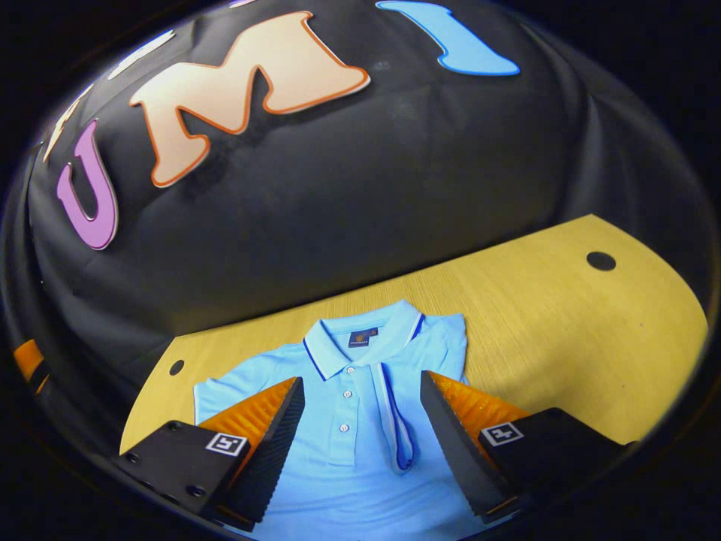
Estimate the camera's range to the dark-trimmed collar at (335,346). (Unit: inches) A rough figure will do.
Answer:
12 inches
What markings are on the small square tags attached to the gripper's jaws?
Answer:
Black and white patterns
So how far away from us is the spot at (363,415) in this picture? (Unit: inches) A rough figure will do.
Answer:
8 inches
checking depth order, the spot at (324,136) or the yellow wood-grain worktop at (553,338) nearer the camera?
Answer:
the yellow wood-grain worktop at (553,338)
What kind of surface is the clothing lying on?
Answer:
A yellow wooden table
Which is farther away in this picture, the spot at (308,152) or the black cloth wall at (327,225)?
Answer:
the black cloth wall at (327,225)
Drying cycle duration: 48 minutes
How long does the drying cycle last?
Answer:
48 minutes
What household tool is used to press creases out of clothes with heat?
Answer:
An iron
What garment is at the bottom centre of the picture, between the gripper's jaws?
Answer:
Shirt
